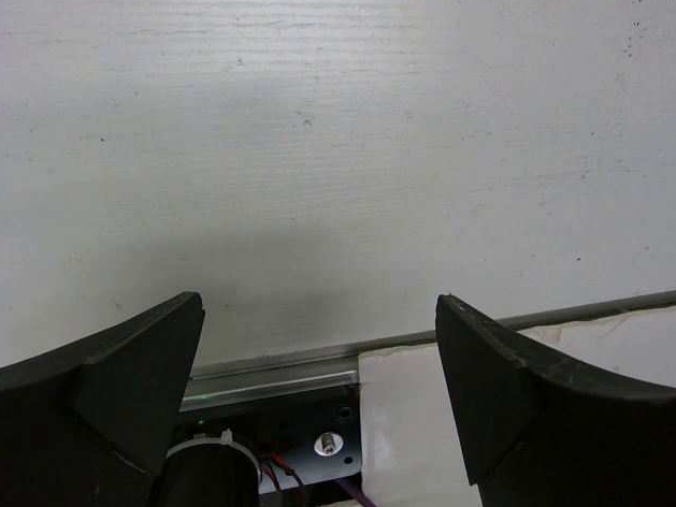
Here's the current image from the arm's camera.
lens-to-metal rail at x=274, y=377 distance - 26.1 centimetres.
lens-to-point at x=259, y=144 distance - 21.0 centimetres.
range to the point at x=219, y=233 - 22.1 centimetres.
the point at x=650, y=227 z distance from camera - 27.6 centimetres.
